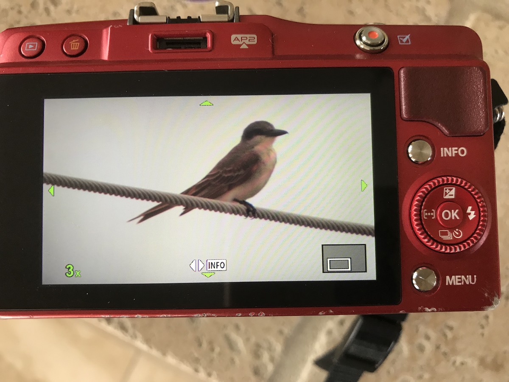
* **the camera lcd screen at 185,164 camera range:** 13.1 cm
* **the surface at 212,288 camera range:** 13.0 cm
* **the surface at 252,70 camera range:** 13.1 cm
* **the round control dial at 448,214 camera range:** 12.8 cm
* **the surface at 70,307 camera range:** 13.0 cm
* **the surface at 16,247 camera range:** 13.0 cm
